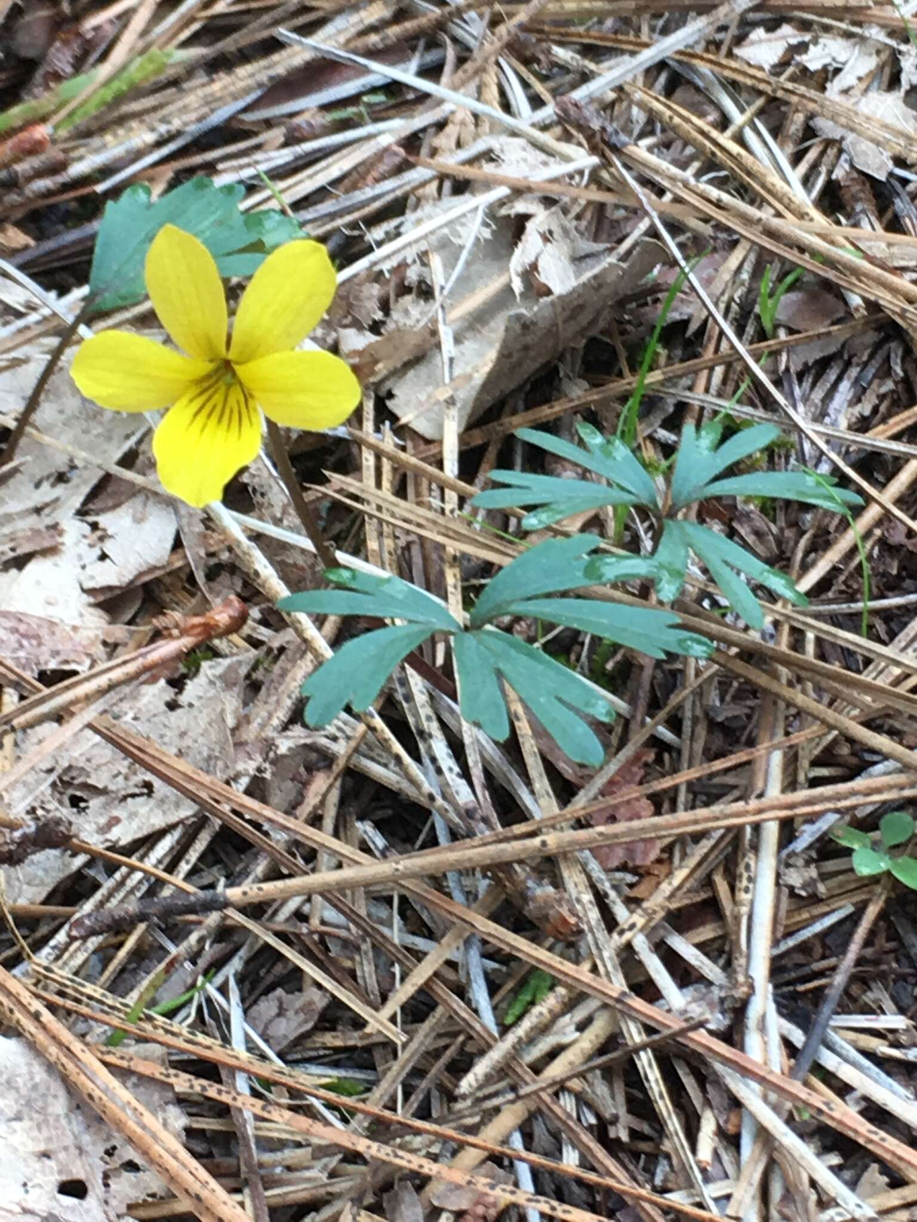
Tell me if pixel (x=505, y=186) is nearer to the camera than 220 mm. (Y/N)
Y
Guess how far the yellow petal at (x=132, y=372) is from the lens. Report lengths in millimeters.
It's roughly 104 mm from the lens.
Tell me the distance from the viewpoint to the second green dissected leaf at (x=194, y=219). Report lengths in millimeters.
It's roughly 118 mm from the lens.
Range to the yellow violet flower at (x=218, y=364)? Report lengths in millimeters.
The camera is 107 mm from the yellow violet flower at (x=218, y=364).
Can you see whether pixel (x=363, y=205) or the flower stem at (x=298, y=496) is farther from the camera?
The more distant is pixel (x=363, y=205).
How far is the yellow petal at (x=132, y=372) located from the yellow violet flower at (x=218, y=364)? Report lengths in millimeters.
It's about 7 mm.
